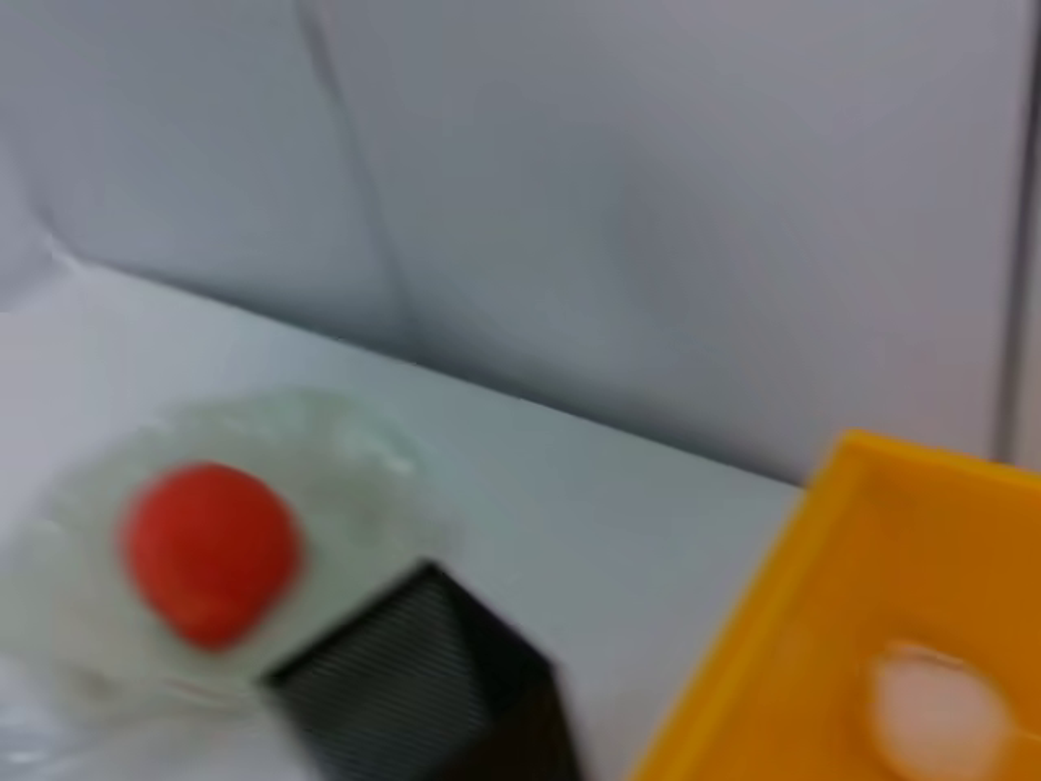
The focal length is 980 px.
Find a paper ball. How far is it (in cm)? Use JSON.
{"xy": [937, 706], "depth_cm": 37.0}
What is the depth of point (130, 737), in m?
0.467
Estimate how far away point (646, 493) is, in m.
0.531
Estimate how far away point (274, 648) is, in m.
0.480
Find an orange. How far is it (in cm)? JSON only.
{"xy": [212, 552], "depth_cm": 47.6}
